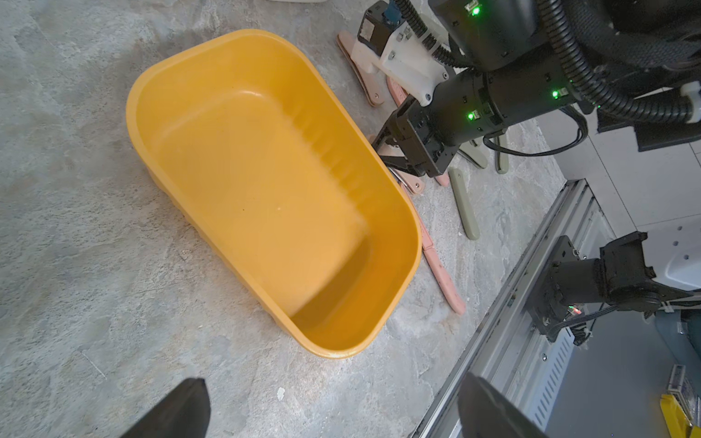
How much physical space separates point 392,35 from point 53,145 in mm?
277

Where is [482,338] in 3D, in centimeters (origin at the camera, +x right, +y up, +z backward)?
(17.1, -14.6, -41.2)

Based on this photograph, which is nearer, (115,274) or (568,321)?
(115,274)

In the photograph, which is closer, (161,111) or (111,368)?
(111,368)

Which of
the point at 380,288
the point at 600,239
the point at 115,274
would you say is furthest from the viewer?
the point at 600,239

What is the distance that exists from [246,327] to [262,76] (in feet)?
0.69

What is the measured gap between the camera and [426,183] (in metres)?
0.42

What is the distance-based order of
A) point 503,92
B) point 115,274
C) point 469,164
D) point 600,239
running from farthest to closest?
1. point 600,239
2. point 469,164
3. point 503,92
4. point 115,274

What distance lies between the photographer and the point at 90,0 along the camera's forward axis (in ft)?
0.79

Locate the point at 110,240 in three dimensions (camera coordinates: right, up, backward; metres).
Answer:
(-0.174, -0.014, -0.215)

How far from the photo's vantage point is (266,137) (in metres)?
0.30

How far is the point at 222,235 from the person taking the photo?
0.26m

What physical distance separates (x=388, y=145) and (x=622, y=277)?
1.211 feet

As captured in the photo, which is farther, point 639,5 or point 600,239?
point 600,239

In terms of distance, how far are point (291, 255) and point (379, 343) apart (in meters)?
0.13

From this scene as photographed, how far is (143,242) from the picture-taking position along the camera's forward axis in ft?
0.74

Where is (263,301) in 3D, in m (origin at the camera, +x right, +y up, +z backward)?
(-0.058, -0.051, -0.204)

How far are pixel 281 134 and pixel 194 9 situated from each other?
140 mm

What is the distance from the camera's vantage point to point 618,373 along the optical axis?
573 mm

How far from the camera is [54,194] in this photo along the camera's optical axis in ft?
0.67

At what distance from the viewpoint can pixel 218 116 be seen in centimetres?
27.4

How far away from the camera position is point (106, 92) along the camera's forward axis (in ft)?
0.77

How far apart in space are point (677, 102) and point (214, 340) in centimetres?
33.9
